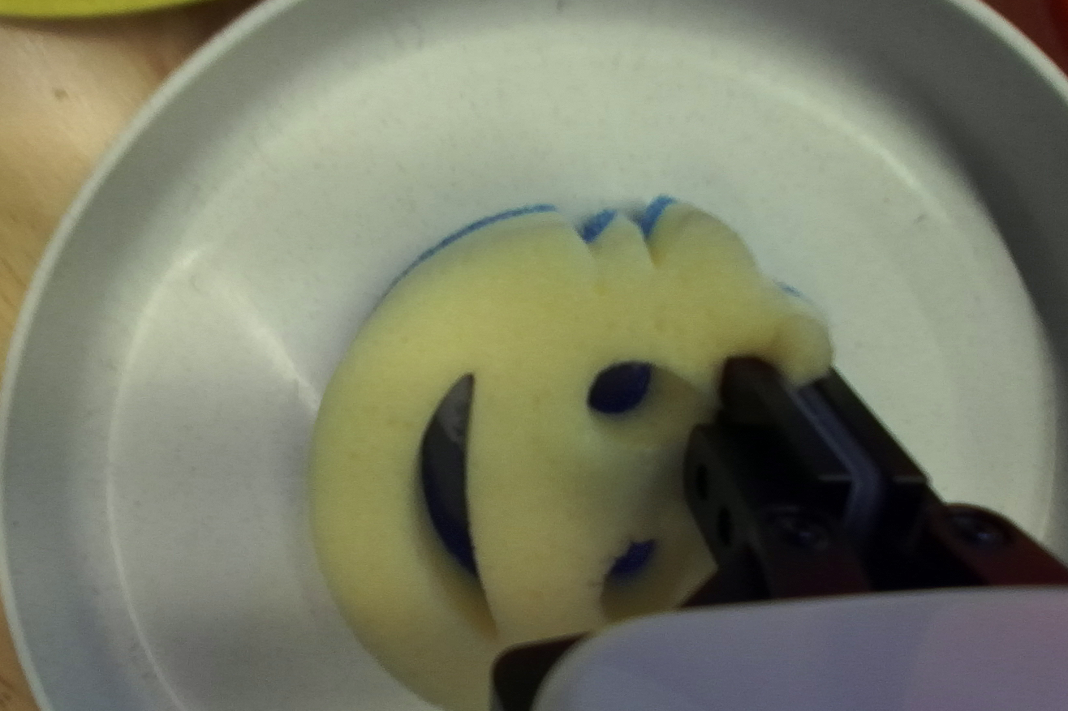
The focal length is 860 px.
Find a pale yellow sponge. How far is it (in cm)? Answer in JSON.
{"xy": [528, 306], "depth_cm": 15.2}
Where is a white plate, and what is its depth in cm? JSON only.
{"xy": [826, 102], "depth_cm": 17.3}
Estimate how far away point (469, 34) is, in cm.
16.6
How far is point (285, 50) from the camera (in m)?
0.158
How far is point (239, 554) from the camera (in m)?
0.204
